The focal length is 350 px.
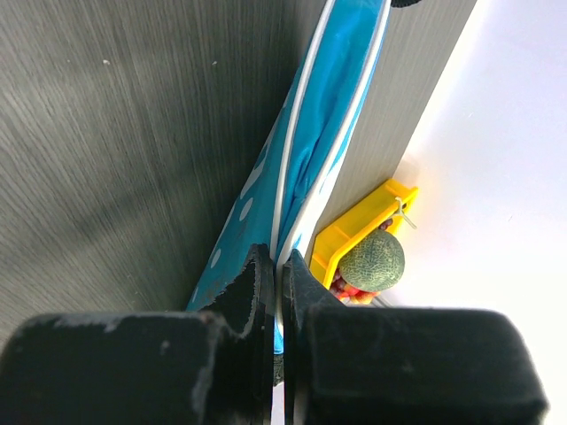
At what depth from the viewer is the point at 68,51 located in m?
0.172

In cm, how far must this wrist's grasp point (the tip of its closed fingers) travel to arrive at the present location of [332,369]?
11.6

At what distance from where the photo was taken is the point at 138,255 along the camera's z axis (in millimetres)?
316

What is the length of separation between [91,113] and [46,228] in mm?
88

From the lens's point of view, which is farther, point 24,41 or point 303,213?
point 24,41

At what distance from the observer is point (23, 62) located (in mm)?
163

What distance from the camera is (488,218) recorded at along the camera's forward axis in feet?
2.090

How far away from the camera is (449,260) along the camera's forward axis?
76.4 cm

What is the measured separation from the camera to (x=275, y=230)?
0.133 meters

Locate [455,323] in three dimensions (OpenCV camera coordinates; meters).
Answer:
(0.017, 0.011, 0.034)

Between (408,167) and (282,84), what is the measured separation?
1.584 ft

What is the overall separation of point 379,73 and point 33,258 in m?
0.382

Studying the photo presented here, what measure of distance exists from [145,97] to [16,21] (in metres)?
0.074

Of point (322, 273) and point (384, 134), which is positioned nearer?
point (384, 134)

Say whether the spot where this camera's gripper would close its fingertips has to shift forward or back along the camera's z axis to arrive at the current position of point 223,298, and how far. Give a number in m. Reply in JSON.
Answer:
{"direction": "back", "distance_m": 0.059}

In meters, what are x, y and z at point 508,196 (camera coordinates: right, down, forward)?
(0.381, -0.031, 0.587)

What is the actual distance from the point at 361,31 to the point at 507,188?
55.7 centimetres

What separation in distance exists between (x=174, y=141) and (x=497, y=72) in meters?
0.486

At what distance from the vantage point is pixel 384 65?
399mm

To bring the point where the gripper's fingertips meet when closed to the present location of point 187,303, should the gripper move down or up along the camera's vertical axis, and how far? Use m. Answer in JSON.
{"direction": "down", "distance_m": 0.096}

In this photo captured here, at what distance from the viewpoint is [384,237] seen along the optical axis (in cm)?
61.7

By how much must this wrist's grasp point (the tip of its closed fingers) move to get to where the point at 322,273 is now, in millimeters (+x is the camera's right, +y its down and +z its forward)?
(75, 92, 503)

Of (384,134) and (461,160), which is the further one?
(461,160)

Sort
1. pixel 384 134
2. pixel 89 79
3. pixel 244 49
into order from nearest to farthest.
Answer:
pixel 89 79 → pixel 244 49 → pixel 384 134

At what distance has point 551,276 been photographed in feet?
1.990

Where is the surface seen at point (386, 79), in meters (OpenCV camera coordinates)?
(0.126, -0.166, 0.425)

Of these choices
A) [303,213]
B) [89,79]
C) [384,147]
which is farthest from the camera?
[384,147]
